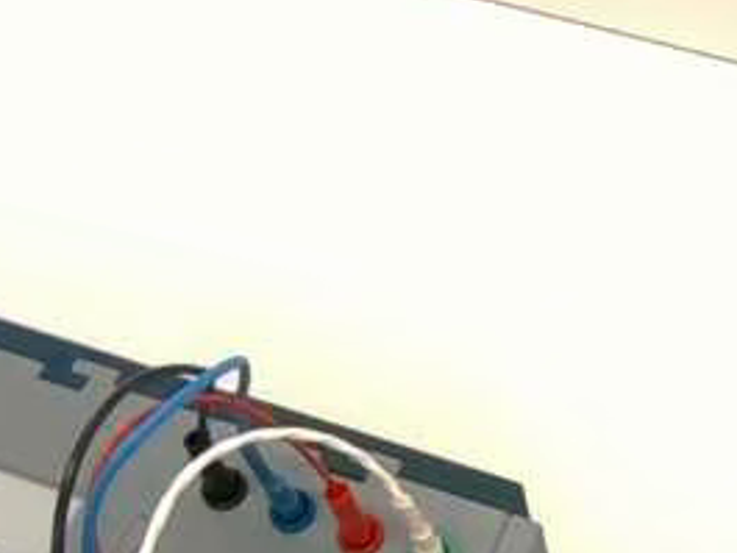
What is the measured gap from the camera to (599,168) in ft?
1.727

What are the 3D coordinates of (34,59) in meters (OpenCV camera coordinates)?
(-0.155, -0.102, 0.640)

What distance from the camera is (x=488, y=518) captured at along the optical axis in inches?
13.59

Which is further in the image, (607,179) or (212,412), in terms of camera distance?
(607,179)

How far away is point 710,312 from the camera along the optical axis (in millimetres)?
469

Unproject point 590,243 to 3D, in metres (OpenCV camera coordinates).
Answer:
(0.095, -0.015, 0.504)

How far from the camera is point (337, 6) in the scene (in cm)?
62.2

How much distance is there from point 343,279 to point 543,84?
5.36 inches

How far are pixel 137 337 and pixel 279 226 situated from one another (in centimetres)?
7.6

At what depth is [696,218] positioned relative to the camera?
50.0 centimetres

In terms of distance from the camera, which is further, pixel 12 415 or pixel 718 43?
pixel 718 43

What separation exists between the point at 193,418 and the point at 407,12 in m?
0.291

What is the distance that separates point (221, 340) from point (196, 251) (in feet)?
0.164

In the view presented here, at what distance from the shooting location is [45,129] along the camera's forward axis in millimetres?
609

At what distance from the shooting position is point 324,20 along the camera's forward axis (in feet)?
2.022

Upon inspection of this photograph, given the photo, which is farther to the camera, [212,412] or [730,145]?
[730,145]

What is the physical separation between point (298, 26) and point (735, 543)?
1.122 feet

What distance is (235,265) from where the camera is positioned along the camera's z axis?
53.7 cm

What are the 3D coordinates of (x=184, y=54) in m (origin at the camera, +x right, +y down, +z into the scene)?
(-0.083, -0.105, 0.622)

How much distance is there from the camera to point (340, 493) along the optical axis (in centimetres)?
35.2

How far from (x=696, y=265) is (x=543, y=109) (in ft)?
0.370
